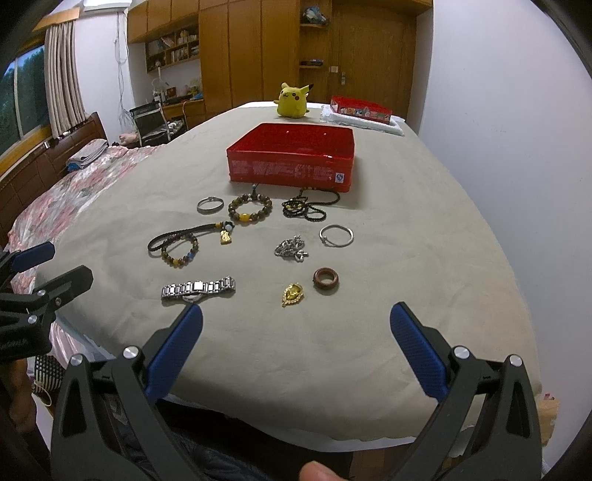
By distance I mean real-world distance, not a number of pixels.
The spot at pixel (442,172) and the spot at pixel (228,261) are 61.3cm apart.
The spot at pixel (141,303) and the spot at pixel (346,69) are 295.7cm apart.
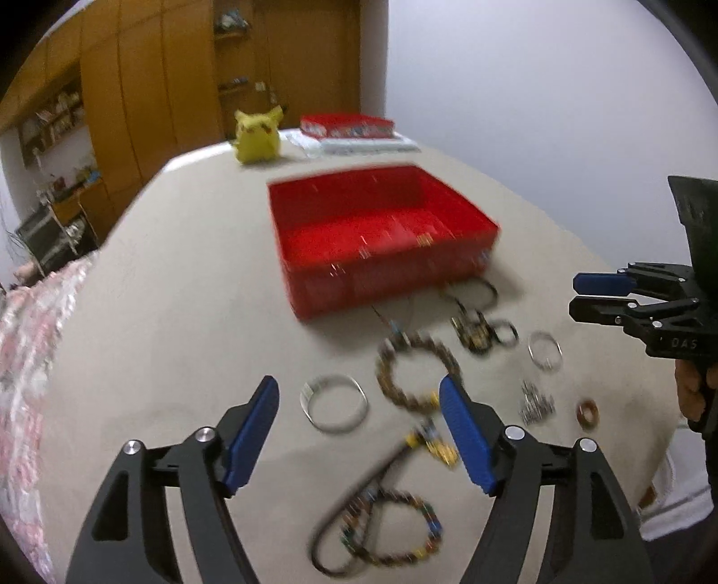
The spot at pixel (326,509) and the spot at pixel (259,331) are 17.3cm apart.
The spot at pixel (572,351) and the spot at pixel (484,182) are 48.8cm apart.
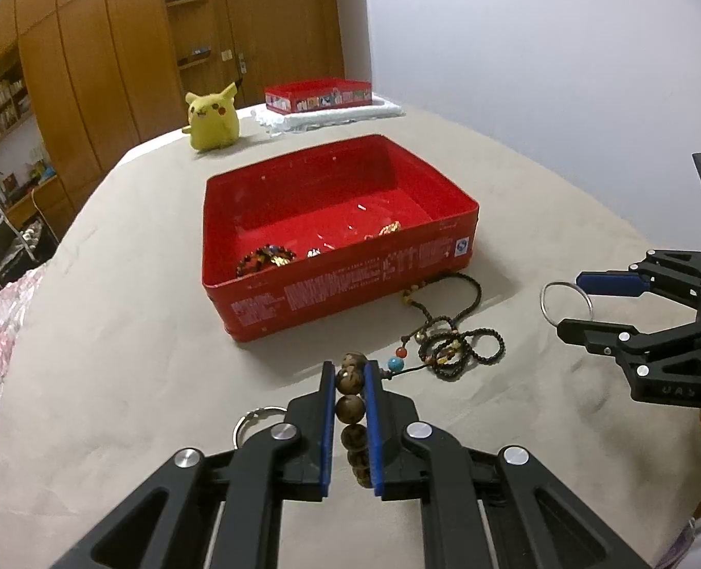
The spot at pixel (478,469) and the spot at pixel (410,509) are 12.8cm apart.
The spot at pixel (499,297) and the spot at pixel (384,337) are 11.5cm apart.
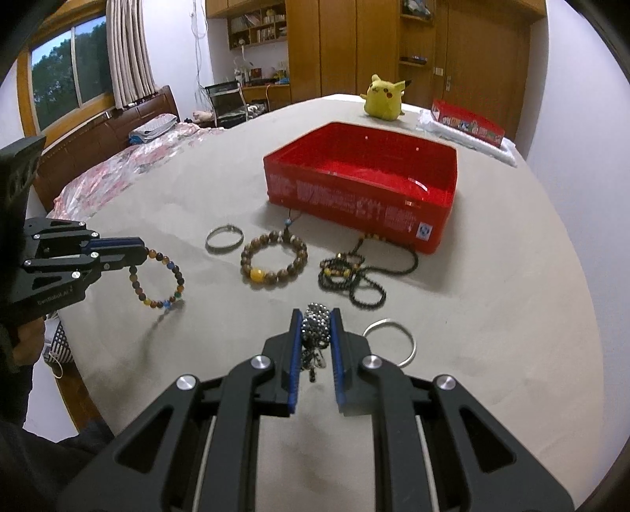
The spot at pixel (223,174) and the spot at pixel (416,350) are 42.3cm apart.
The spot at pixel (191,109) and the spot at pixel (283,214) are 303.2cm apart.
